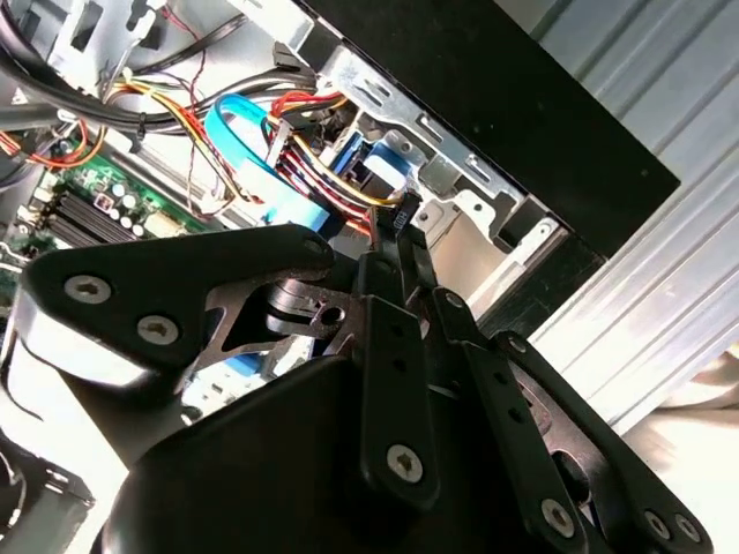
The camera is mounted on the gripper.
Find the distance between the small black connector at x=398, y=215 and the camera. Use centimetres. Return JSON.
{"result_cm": 15.7}
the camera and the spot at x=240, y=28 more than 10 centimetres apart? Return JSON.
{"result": true}
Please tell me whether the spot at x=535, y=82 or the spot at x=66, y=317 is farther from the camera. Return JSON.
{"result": "spot at x=535, y=82"}
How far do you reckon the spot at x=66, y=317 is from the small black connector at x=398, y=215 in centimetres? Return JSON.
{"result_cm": 11.0}
